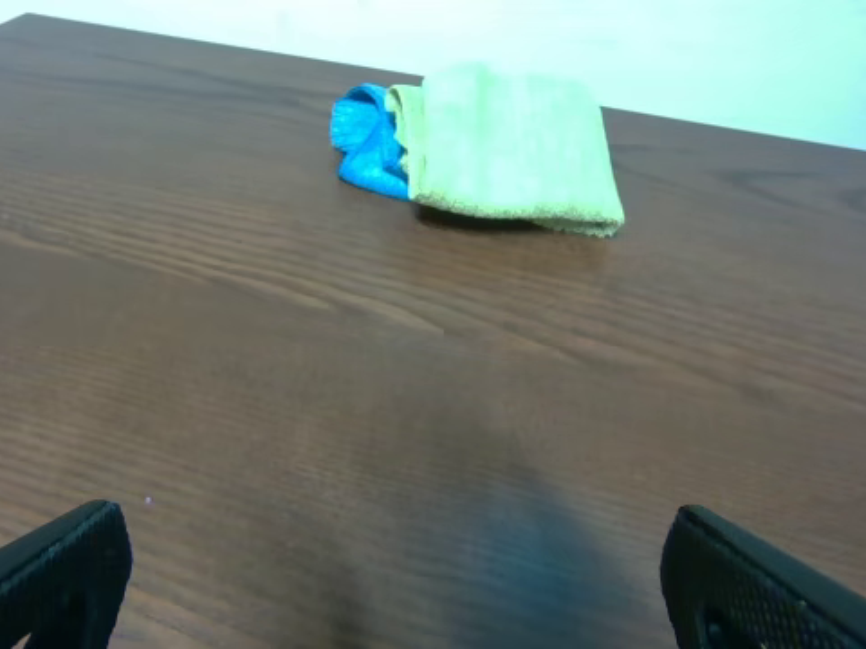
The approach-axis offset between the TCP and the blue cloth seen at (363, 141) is 14.5 inches.
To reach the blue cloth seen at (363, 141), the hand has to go left.
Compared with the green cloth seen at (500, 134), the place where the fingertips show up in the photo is lower.
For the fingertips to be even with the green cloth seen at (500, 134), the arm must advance 12.9 inches.
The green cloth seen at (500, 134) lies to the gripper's right.
